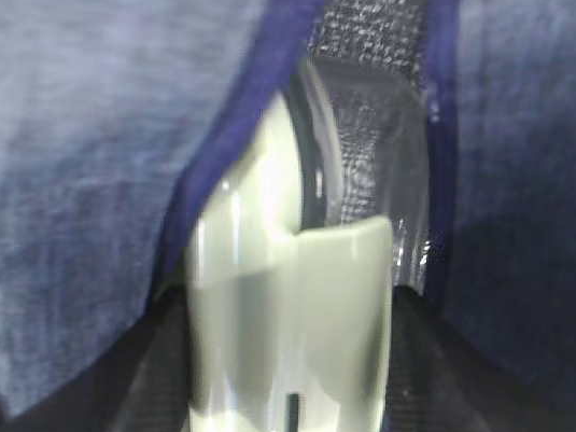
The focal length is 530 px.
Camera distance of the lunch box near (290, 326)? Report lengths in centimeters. Around 9.8 cm.
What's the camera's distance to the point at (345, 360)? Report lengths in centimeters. 10.0 cm from the camera.
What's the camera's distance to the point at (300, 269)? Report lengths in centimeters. Around 9.6 cm.
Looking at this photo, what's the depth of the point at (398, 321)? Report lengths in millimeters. That's 103 mm.
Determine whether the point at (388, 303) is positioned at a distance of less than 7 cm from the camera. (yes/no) no
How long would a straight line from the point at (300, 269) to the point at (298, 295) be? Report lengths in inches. I'd say 0.2 in.
